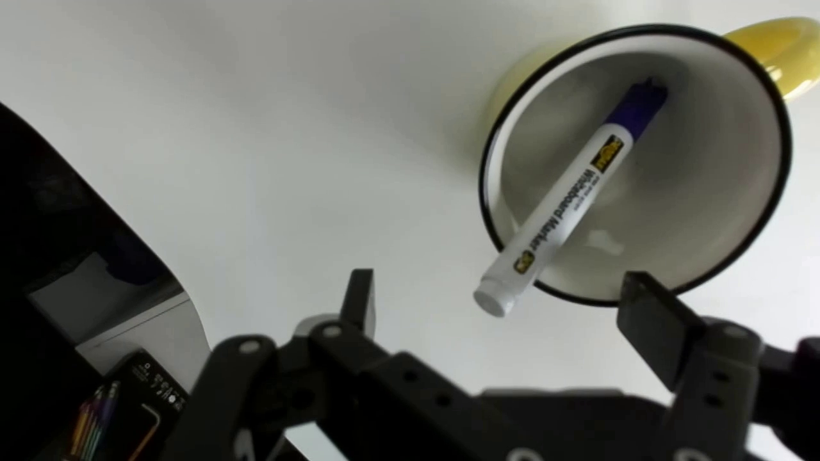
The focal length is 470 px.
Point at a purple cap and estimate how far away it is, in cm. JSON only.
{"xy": [639, 106], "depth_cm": 19.9}
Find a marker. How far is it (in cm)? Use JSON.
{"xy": [533, 245], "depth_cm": 16.9}
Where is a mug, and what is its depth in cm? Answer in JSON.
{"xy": [681, 210], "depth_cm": 18.7}
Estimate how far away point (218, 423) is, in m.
0.09
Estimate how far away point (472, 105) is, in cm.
23.6
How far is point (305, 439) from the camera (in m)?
0.34
